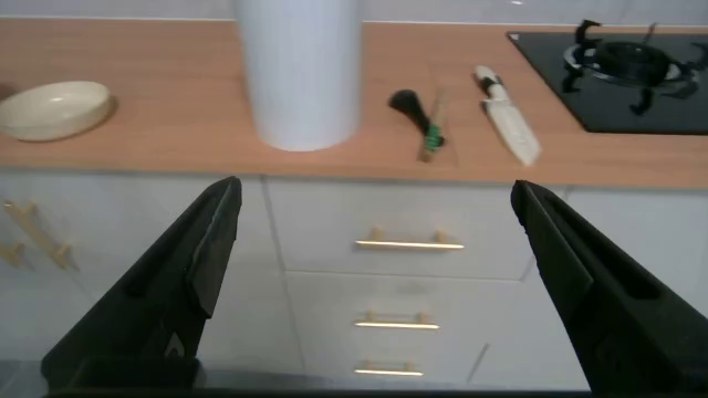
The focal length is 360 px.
How far into the scene is the spot at pixel [310, 135], counting from the camera? [cm]
Answer: 44.5 cm
Guess how far the spot at pixel [250, 88] is from the lens. [cm]
Answer: 43.7 cm
does the spot at pixel [351, 157] sit closer to the lens than the spot at pixel [61, 306] does
Answer: yes
